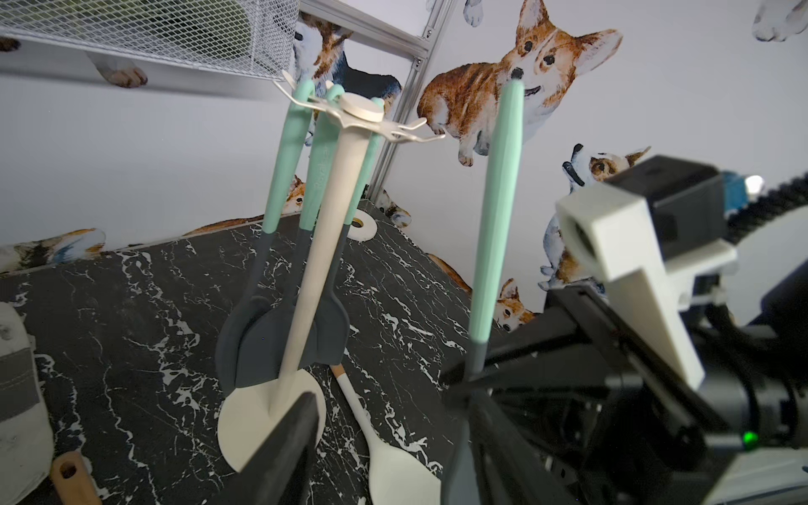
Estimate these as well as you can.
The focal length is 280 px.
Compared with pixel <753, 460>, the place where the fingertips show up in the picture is higher.
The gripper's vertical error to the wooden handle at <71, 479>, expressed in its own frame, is 23 centimeters down.
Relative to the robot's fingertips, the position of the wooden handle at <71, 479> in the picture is lower.
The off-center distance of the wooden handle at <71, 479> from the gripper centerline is 32 centimeters to the left.
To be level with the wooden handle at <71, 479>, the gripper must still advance 9 centimeters.
